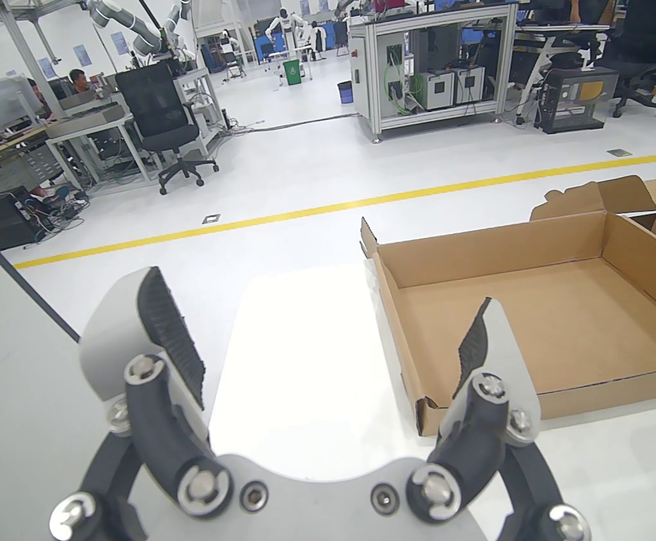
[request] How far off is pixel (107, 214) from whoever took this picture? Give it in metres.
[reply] The camera is 2.744 metres from pixel (107, 214).
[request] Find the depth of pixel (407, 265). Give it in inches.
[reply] Somewhere near 16.7 inches.
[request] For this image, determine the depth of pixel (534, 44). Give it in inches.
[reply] Somewhere near 106.4 inches.
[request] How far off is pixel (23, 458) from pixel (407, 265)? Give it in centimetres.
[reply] The distance is about 61.9 centimetres.
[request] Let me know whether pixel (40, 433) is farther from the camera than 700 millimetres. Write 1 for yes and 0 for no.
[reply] 0
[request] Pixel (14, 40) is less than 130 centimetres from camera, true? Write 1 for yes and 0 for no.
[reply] 0
